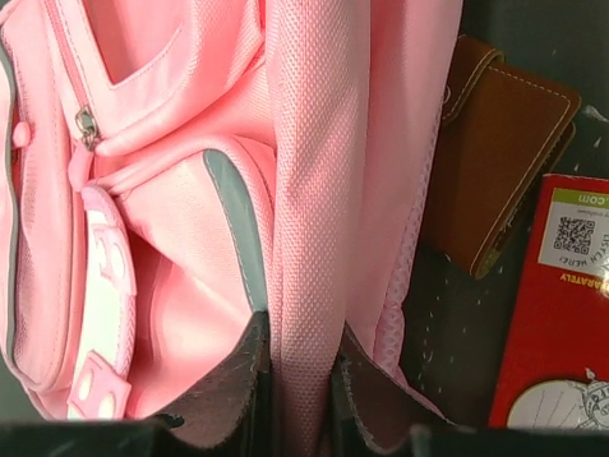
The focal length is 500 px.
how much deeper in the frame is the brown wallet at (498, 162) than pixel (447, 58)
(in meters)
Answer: about 0.059 m
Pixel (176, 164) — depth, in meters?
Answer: about 0.178 m
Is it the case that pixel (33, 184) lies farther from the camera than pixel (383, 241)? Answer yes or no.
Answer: yes
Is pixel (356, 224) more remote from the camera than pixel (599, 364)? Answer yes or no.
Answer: no
